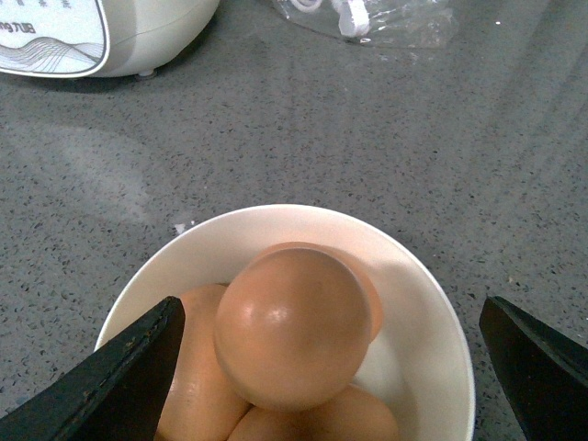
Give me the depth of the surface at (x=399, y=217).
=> 8.1 inches
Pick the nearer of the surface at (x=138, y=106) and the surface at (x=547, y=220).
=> the surface at (x=547, y=220)
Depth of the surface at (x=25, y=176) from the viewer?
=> 8.9 inches
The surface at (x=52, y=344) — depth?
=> 6.2 inches
